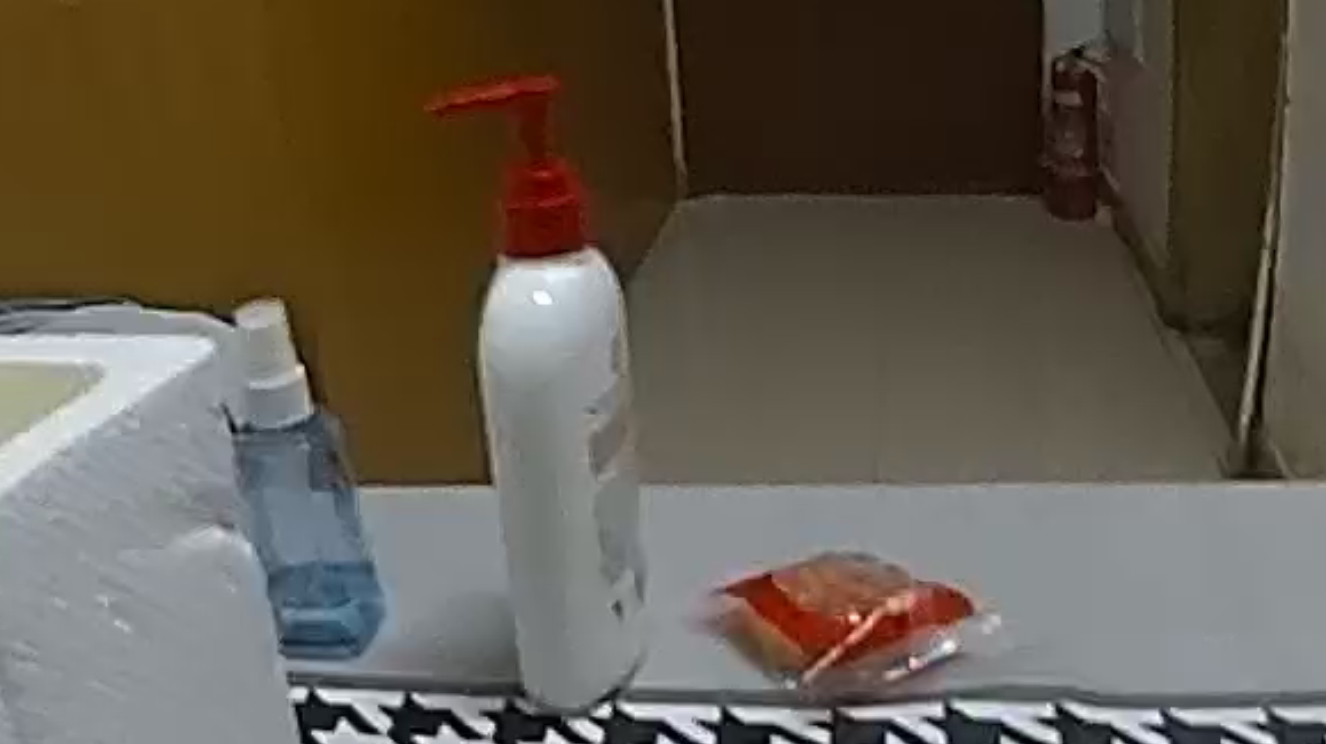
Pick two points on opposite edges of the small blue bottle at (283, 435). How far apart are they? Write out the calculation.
Real size ≈ 13.3 cm
Opposite edges: (250, 302), (340, 657)
Apparent size = sqrt((340 - 250)^2 + (657 - 302)^2) = 366 px
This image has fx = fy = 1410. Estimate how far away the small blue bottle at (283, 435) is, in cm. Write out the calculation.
Depth = focal length * real size / apparent size = 1410 * 13.3 / 366 = 51.2 cm
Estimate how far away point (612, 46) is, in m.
3.16
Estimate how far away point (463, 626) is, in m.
0.51
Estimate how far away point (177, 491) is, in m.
0.32
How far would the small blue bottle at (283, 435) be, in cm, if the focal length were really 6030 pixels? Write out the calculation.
Depth = focal length * real size / apparent size = 6030 * 13.3 / 366 = 219.1 cm
